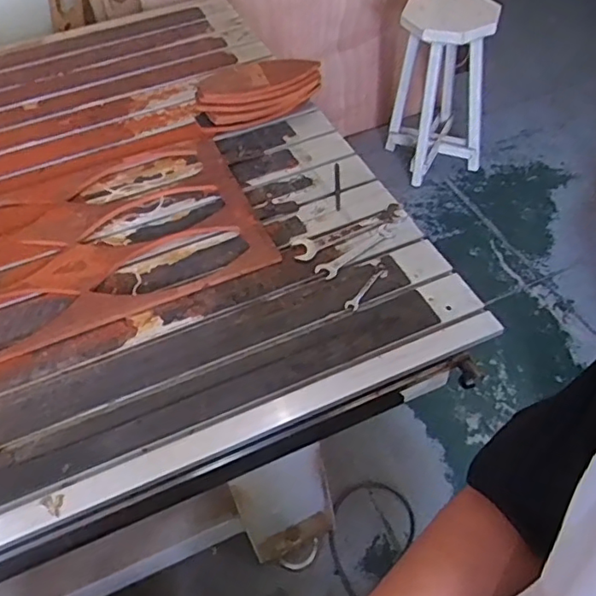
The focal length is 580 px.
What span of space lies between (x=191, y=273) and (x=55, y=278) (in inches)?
10.22

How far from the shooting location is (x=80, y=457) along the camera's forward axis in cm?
89.3

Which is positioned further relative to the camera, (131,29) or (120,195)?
(131,29)

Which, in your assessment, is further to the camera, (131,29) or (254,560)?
(131,29)

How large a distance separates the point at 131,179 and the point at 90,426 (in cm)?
61.1

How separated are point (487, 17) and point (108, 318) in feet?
5.718

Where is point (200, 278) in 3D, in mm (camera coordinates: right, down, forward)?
(-186, -37, 1098)

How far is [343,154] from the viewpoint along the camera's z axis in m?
1.328

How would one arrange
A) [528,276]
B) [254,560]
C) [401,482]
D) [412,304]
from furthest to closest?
1. [528,276]
2. [401,482]
3. [254,560]
4. [412,304]

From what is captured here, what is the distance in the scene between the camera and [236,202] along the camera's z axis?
122.4cm

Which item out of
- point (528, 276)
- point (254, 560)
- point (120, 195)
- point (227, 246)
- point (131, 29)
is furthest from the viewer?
point (528, 276)

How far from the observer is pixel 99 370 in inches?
39.46

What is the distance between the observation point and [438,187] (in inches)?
90.87

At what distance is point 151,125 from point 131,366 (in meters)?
0.717

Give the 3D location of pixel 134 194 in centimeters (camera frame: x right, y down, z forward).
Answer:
(-36.1, -22.9, 127.6)

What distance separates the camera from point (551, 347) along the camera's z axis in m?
1.875

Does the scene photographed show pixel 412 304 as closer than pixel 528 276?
Yes

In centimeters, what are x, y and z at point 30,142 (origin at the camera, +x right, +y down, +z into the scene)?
(-67.4, -39.3, 145.5)

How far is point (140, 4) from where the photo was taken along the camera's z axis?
2.105 metres

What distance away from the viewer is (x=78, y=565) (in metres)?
1.232

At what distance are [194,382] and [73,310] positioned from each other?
0.287 m

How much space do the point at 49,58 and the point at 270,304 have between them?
1.185 metres

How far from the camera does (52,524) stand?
843mm
